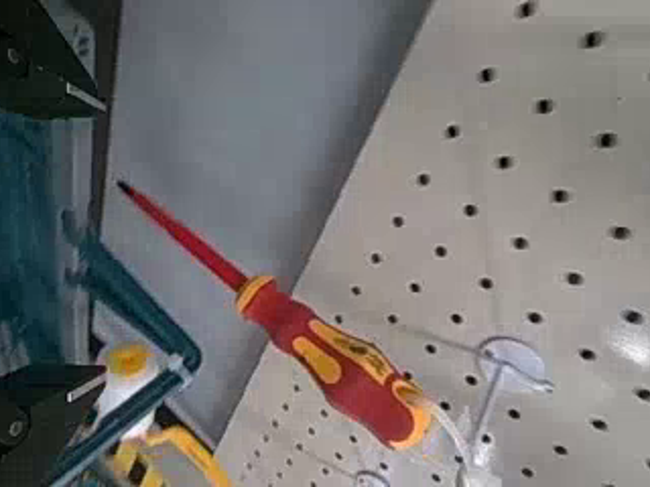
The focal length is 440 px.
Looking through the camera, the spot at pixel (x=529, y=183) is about 211 millimeters away.
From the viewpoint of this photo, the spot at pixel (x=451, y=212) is 235 millimeters away.
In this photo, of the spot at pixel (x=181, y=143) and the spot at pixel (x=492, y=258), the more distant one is the spot at pixel (x=181, y=143).
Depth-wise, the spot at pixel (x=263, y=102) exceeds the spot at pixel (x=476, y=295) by 68 millimeters.
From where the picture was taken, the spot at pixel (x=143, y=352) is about 308 millimeters away.
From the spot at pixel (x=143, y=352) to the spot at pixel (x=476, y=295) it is 227 millimeters.
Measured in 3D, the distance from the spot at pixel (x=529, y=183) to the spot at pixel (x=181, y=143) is 277 millimeters.
